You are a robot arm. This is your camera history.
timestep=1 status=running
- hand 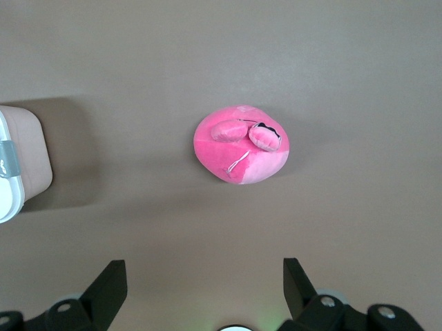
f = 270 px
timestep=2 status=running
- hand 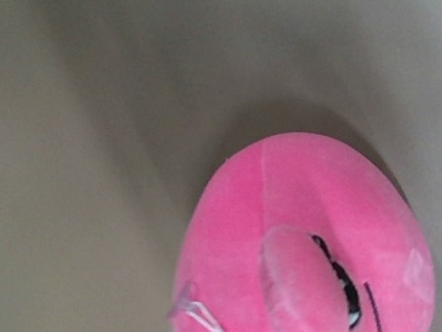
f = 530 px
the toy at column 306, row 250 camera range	213 mm
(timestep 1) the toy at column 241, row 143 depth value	456 mm
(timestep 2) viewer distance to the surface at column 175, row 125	416 mm
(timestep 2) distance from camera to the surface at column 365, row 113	358 mm
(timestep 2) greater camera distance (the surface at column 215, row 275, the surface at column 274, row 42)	the surface at column 274, row 42
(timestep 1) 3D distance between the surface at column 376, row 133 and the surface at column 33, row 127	748 mm
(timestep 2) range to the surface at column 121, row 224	447 mm
